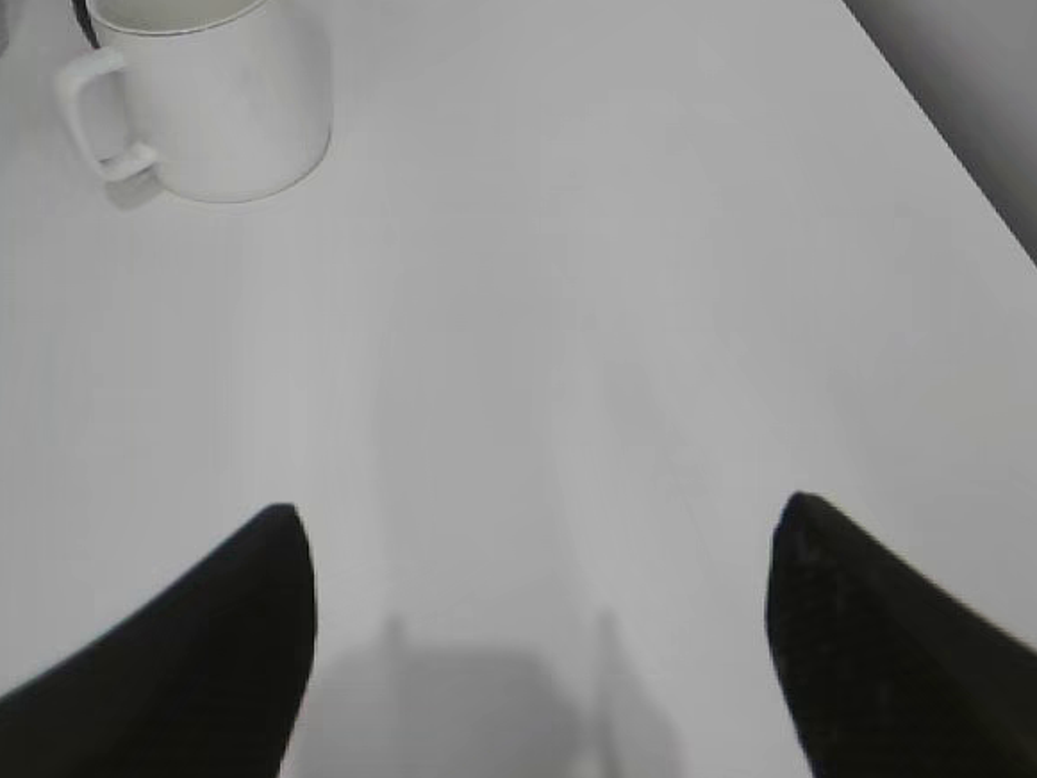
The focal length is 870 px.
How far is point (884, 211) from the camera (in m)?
0.389
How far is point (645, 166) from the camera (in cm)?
41.0
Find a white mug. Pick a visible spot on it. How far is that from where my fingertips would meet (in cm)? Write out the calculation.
Where the fingertips would meet: at (547, 568), depth ~ 12.1 cm
White mug: at (202, 86), depth ~ 35.8 cm
Ahead = object depth - fingertip depth = 35.8 - 12.1 = 23.7 cm
Right of the fingertips ~ -14.2 cm
Down from the fingertips ~ -14.7 cm
Straight-line distance = sqrt(ahead**2 + right**2 + down**2) = sqrt(23.7**2 + (-14.2)**2 + (-14.7)**2) = 31.3 cm
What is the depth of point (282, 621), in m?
0.107
